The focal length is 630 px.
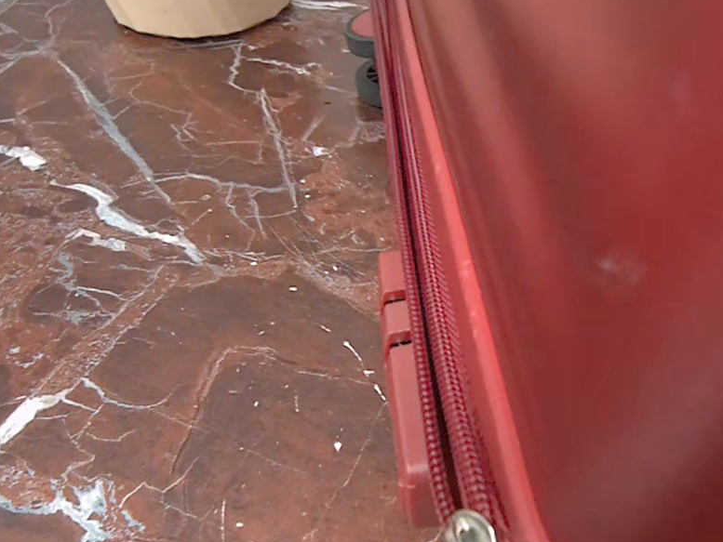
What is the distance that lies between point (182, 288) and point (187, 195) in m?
0.078

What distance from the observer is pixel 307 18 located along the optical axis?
58.6cm

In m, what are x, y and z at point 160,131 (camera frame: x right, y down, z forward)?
(-0.130, -0.085, 0.466)

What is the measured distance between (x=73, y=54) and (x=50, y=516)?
1.273 ft

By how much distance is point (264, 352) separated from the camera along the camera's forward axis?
317mm

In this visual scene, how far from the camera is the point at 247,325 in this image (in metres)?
0.331

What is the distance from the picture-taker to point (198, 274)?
36.0cm

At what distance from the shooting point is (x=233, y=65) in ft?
1.732

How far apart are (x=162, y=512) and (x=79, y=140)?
0.924 feet

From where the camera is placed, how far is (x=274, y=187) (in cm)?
41.3

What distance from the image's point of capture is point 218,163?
43.5cm

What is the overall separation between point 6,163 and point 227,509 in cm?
29.3

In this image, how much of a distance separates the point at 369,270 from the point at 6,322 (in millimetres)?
181

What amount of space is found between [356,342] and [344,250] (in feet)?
0.218

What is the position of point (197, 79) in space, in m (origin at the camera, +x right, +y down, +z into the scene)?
(-0.116, -0.131, 0.517)

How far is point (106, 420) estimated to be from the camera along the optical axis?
0.297m

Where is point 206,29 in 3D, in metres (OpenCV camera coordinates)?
(-0.117, -0.177, 0.554)

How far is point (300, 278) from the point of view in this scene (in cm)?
35.2
